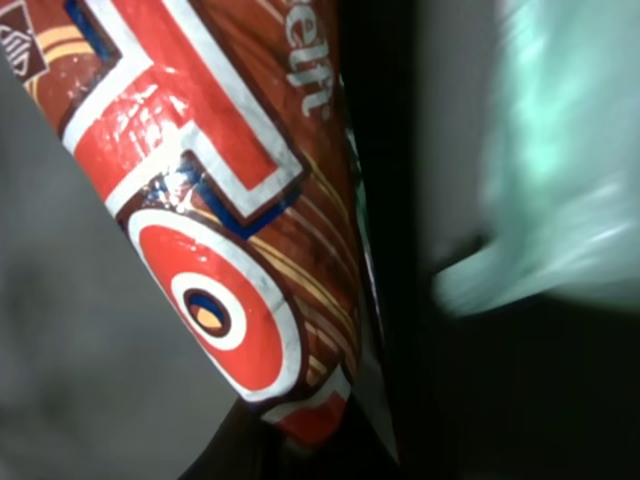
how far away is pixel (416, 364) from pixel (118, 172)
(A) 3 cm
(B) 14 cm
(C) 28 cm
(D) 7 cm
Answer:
(D)
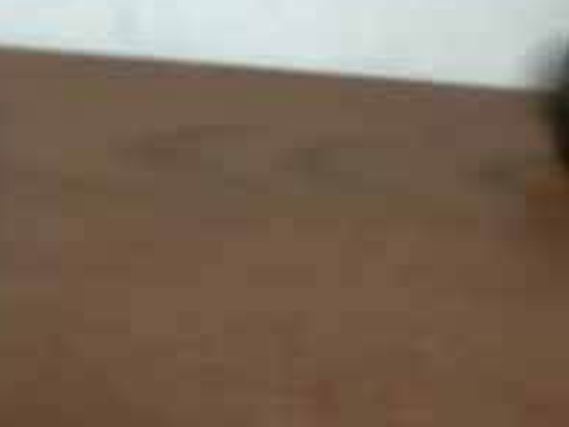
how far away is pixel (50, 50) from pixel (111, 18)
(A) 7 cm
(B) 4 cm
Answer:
(B)
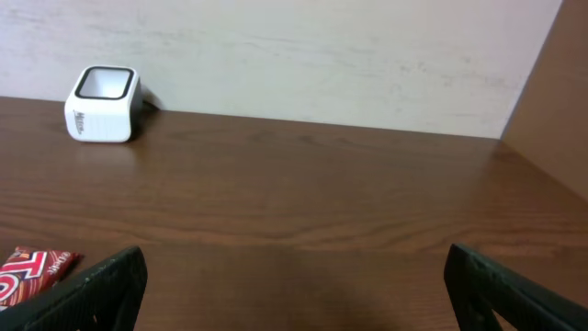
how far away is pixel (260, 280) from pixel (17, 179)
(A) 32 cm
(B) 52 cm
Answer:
(A)
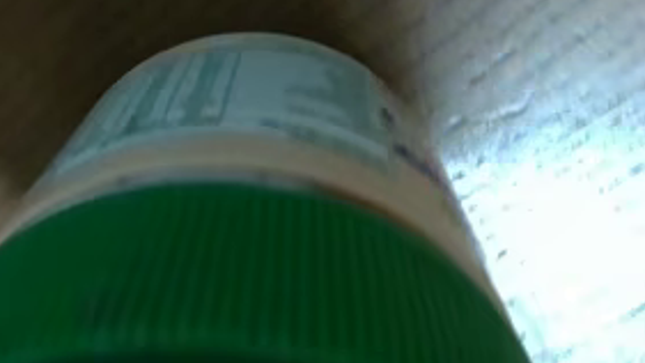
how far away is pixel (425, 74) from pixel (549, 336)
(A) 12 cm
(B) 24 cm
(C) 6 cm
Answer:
(C)
